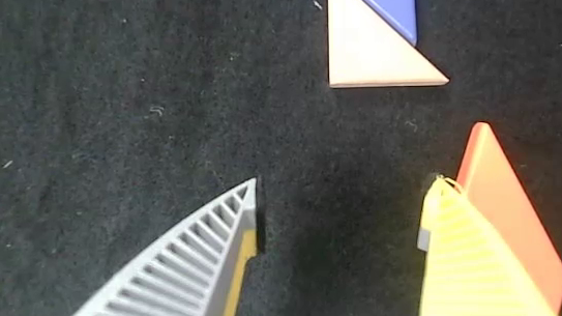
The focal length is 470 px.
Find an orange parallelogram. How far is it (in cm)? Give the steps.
Pixel: (508, 201)
Edges: (468, 142), (558, 313)
Size in pixels = sqrt((558 - 468)**2 + (313 - 142)**2) = 193 px
Actual size ~ 5.3 cm
Depth = focal length * actual size / size in pixels = 470 * 5.3 / 193 = 12.9 cm
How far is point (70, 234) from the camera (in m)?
0.149
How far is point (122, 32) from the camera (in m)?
0.154
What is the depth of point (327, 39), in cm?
14.8
